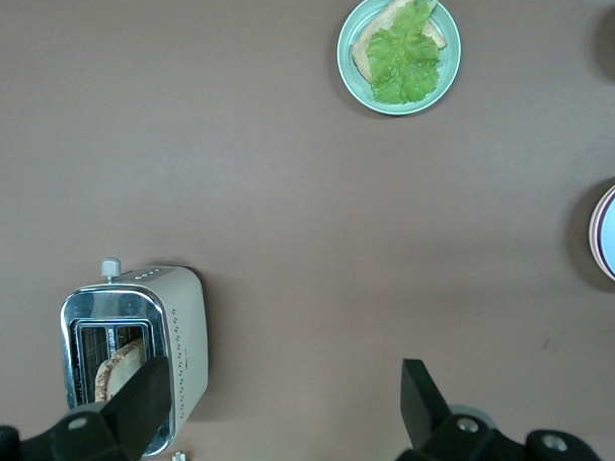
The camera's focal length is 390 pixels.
<question>What is the distance between the camera and the spot at [158, 206]?</question>
<answer>approx. 69.5 cm</answer>
<question>Please determine whether the spot at [64, 98] is closer to the camera than the spot at [426, 426]. Write 1 for yes and 0 for no.</question>
<answer>0</answer>
<question>What is the depth value of the spot at [134, 95]?</question>
<answer>approx. 68.0 cm</answer>
<question>Compute the depth of the spot at [316, 86] in camera coordinates.</question>
<answer>approx. 66.3 cm</answer>
<question>How far into the scene is the spot at [142, 184], counting from the camera?</question>
<answer>approx. 69.3 cm</answer>
<question>Compute the depth of the spot at [283, 217] in camera coordinates.</question>
<answer>approx. 68.4 cm</answer>
